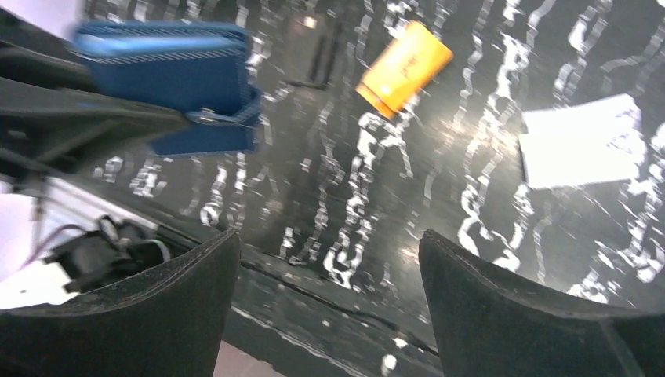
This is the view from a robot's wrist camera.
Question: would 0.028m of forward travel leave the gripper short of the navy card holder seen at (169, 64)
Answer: Yes.

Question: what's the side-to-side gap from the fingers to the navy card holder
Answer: 0.074m to the left.

